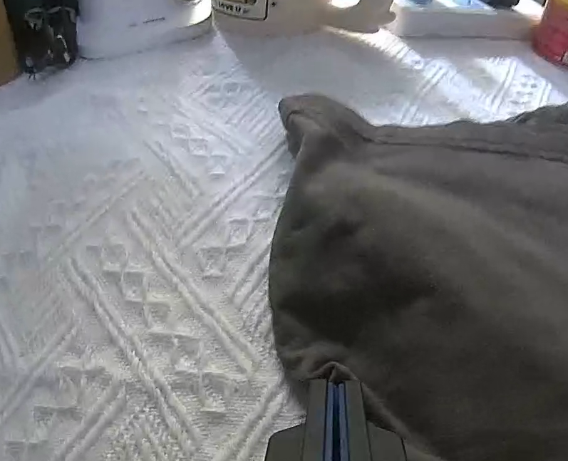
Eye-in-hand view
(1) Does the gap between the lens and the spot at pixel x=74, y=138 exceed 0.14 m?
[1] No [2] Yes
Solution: 2
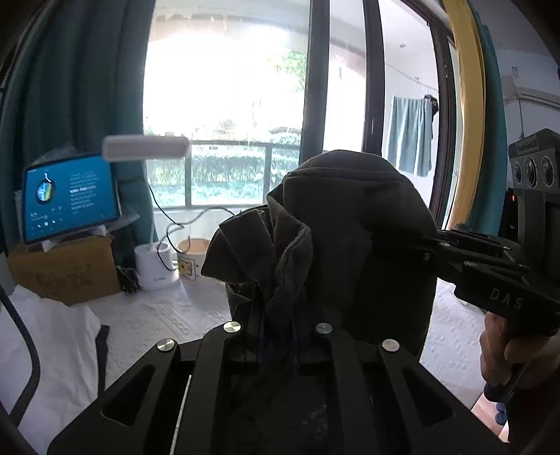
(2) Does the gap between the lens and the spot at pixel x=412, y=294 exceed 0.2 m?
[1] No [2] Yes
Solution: 1
